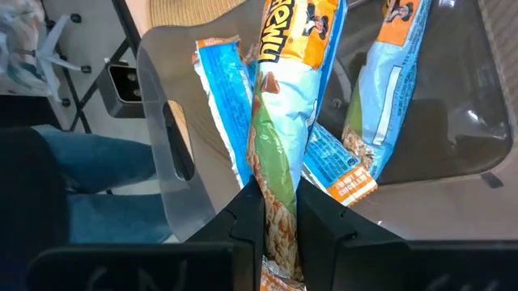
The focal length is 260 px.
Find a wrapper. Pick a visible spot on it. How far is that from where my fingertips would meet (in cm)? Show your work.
Where the fingertips would meet: pixel (282, 188), depth ≈ 10.9 cm
Wrapper: pixel (384, 88), depth ≈ 14.1 cm
Ahead = object depth - fingertip depth = 14.1 - 10.9 = 3.2 cm
Right of the fingertips ≈ 5.8 cm
Down from the fingertips ≈ -4.8 cm
Total distance = √(ahead² + right² + down²) = √(3.2² + 5.8² + (-4.8)²) = 8.2 cm
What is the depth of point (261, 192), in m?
0.086
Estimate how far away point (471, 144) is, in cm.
14.7
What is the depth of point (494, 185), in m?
0.134
